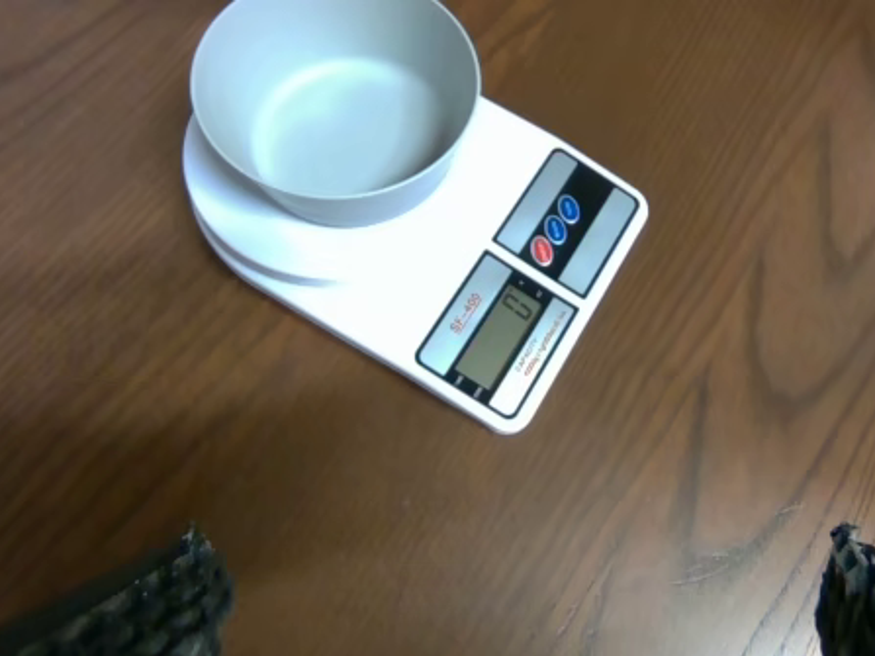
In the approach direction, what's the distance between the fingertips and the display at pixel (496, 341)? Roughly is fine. approx. 21 cm
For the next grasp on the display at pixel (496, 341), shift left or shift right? left
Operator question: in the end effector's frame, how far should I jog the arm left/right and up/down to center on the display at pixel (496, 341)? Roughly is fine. left: 2 cm / down: 6 cm
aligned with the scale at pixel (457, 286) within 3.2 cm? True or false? false
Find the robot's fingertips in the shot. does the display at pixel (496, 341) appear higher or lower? higher
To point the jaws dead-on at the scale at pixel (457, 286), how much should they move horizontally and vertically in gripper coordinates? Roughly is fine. left: 4 cm / down: 4 cm
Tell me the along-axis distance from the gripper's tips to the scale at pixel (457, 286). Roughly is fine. approx. 22 cm
